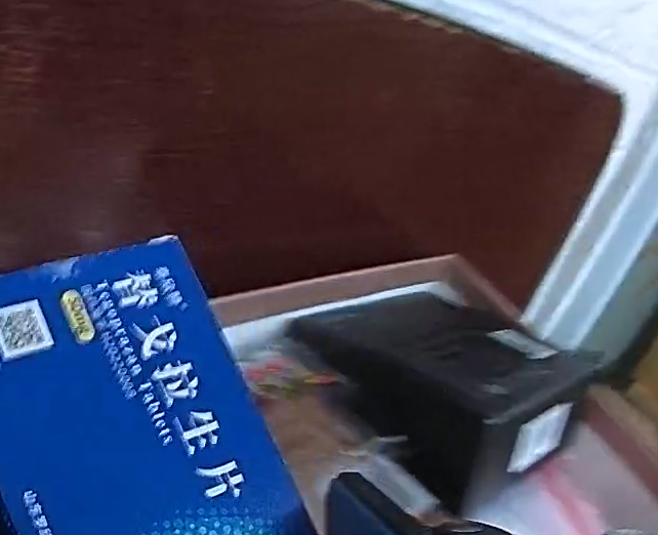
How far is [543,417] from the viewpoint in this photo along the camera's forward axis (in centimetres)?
28.6

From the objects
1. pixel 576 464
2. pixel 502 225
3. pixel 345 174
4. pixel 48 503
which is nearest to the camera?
pixel 48 503

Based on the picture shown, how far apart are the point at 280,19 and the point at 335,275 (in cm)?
11.7

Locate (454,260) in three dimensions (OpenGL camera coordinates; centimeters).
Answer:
(6.3, 0.4, -37.7)

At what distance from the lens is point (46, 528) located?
115mm

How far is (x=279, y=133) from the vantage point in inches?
10.12

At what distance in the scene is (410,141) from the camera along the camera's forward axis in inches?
12.38

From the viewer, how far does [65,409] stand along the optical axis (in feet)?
0.411

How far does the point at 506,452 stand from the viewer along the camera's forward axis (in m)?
0.269

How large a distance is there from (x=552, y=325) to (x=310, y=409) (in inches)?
21.69

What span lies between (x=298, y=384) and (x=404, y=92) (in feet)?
0.388

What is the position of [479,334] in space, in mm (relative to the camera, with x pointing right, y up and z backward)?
(65, -28, -326)

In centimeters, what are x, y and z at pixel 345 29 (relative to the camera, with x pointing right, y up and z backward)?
(0.8, 8.0, -25.1)

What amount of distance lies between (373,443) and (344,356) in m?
0.042

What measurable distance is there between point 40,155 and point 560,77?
277 millimetres

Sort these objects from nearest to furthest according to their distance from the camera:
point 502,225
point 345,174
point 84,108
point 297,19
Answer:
point 84,108, point 297,19, point 345,174, point 502,225

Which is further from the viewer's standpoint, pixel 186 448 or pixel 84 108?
pixel 84 108

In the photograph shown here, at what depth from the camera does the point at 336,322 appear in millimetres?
309

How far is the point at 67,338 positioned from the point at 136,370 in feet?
0.046

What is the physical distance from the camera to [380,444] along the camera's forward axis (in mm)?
261

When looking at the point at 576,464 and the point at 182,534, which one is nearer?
the point at 182,534

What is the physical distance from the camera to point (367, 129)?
0.290 meters

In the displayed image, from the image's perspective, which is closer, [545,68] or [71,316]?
[71,316]
